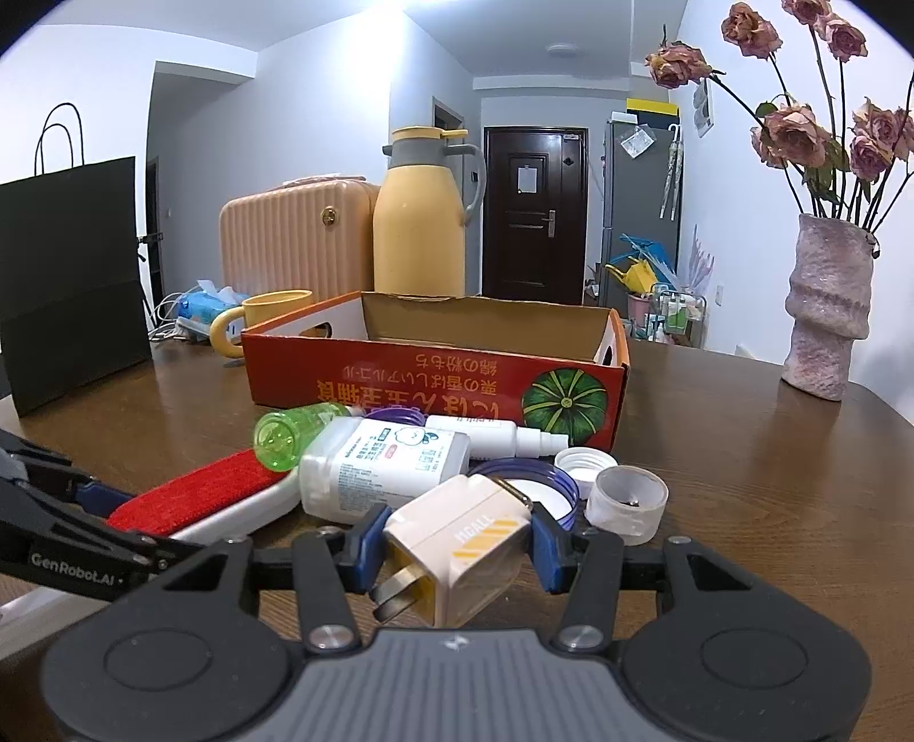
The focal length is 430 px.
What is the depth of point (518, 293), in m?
4.658
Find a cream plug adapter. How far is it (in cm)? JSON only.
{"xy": [457, 542], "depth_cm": 11.4}
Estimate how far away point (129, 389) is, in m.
0.418
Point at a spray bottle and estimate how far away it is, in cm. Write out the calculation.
Position in the image: (497, 437)
Endpoints: (495, 459), (498, 420)
Span in the image = sqrt((498 - 495)^2 + (459 - 420)^2) = 39 px
Real span ≈ 2.5 cm
Distance from the camera = focal length * real span / span in the image = 430 * 2.5 / 39 = 27.6 cm
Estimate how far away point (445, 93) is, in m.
3.085
